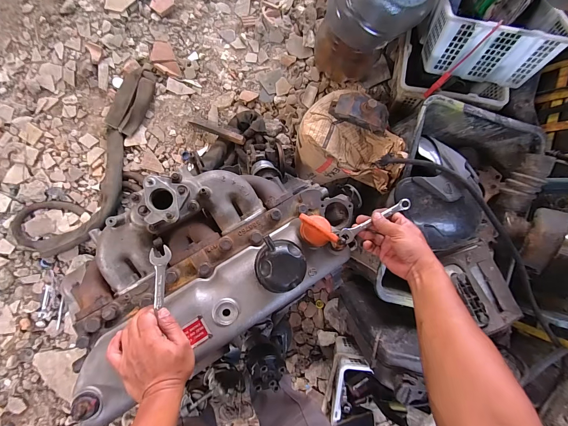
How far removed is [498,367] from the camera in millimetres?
298

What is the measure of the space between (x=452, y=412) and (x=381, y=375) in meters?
0.54

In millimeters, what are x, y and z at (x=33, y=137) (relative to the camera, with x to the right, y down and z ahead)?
(-881, -263, 998)

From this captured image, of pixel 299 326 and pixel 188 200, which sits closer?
pixel 188 200

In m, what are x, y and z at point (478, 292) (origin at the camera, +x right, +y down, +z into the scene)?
(0.521, 0.213, 0.763)

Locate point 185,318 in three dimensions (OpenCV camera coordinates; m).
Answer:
(-0.153, 0.164, 0.440)

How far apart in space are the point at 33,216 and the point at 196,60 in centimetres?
80.8

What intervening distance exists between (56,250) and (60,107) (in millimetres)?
513

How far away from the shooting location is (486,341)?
32.3cm

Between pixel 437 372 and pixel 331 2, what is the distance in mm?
1025

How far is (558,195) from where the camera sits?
0.79 m

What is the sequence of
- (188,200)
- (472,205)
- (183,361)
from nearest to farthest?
(183,361), (188,200), (472,205)

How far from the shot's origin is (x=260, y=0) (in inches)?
44.96

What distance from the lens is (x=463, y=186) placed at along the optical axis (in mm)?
723

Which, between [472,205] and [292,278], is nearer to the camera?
[292,278]

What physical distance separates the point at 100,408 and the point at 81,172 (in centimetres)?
88.7

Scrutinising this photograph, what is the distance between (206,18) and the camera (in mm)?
1115

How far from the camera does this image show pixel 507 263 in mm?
814

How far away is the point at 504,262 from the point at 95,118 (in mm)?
1428

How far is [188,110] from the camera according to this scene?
1.08 m

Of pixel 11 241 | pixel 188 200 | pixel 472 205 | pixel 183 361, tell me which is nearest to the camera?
pixel 183 361

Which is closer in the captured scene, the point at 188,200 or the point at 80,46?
the point at 188,200

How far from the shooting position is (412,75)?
1011mm
